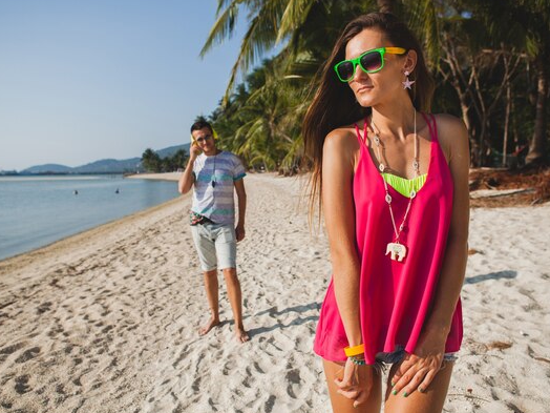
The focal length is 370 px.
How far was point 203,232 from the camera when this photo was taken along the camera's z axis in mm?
3640

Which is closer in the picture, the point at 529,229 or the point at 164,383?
the point at 164,383

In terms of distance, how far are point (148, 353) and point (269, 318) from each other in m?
1.33

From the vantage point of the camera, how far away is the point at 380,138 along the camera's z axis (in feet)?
4.05

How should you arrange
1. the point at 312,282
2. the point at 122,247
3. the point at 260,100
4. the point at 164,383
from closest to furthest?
1. the point at 164,383
2. the point at 312,282
3. the point at 122,247
4. the point at 260,100

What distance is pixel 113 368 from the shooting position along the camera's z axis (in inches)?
135

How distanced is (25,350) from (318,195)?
3949 mm

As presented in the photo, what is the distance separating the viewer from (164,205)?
1034 inches

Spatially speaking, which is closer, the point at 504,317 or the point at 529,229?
the point at 504,317

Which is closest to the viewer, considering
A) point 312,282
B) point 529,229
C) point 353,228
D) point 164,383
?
point 353,228

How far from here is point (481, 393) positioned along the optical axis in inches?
99.3

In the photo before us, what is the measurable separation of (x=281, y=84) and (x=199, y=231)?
448 inches

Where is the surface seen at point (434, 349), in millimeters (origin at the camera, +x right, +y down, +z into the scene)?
(468, 421, 1095)

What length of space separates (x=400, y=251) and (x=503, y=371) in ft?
7.67

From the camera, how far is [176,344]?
3824 millimetres

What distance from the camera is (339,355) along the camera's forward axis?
3.95ft

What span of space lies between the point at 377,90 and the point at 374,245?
49 centimetres

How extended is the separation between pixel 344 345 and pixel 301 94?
12.1 m

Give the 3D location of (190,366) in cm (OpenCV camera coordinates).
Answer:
(-77, 145, 331)

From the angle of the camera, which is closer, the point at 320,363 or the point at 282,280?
the point at 320,363

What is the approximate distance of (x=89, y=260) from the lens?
28.2 feet

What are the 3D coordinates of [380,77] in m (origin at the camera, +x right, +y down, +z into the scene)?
(0.34, -0.41, 1.18)

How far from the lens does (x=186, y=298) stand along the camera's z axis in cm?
519
